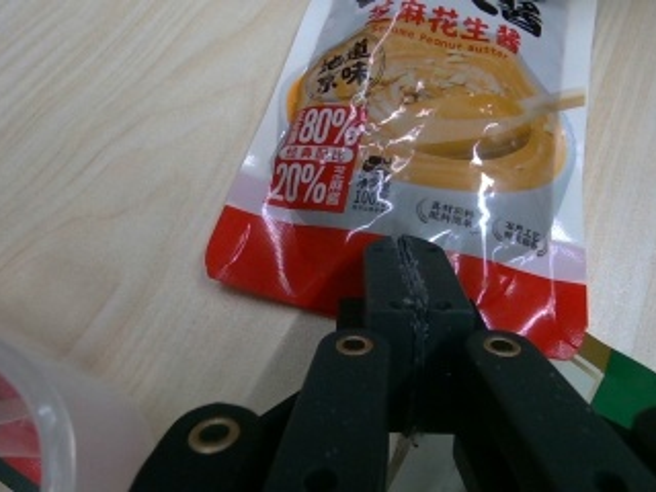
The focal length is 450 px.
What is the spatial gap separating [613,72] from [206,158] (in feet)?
0.442

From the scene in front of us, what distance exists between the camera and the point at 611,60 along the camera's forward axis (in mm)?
142

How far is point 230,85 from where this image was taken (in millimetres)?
143

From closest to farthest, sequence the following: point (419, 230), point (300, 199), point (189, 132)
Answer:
1. point (419, 230)
2. point (300, 199)
3. point (189, 132)

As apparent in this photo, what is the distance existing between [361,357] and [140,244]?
3.24 inches

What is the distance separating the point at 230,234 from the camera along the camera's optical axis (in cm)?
11.9

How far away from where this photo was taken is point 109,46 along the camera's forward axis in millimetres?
151

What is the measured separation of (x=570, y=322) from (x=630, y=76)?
101 millimetres

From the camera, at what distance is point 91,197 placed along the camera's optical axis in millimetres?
130

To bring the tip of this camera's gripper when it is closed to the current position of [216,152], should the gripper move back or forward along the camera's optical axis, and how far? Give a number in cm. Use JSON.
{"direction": "forward", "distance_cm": 2.2}

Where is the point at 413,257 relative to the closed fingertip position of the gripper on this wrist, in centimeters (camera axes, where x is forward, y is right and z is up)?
(-2.4, -0.1, 0.5)

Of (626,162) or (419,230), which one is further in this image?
(626,162)

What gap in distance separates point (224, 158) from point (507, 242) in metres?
0.084

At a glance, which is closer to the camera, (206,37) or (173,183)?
(173,183)

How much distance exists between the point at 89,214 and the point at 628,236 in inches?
5.93

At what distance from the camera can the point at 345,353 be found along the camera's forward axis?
2.64 inches

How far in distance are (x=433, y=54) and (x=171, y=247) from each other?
89mm

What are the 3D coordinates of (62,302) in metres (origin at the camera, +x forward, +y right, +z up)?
(0.119, -0.068, -0.014)

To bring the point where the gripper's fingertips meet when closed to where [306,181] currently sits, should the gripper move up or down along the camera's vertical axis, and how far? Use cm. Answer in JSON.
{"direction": "up", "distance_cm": 2.4}

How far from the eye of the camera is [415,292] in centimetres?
7.7

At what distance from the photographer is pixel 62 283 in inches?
4.75

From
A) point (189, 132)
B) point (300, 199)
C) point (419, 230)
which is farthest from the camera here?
point (189, 132)

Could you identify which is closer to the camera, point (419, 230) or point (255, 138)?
point (419, 230)

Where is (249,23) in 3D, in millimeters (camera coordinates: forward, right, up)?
(153, -27, 76)

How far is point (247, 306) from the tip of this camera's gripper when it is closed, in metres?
0.040

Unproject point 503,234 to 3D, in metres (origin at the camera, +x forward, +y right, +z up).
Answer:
(0.092, 0.037, 0.002)

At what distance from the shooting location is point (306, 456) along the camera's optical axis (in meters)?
0.048
